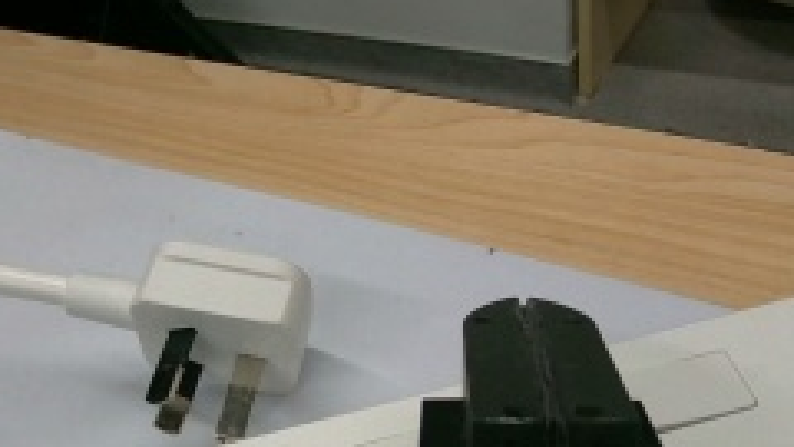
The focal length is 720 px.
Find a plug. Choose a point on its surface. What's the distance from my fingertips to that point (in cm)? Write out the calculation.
Where the fingertips would meet: at (518, 356), depth ≈ 11.2 cm
Plug: at (223, 302), depth ≈ 15.0 cm
Ahead = object depth - fingertip depth = 15.0 - 11.2 = 3.8 cm
Right of the fingertips ≈ -5.9 cm
Down from the fingertips ≈ -0.9 cm
Total distance = √(ahead² + right² + down²) = √(3.8² + (-5.9)² + (-0.9)²) = 7.1 cm
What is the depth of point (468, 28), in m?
1.372
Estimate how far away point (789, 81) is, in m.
1.330
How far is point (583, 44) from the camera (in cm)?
129.4
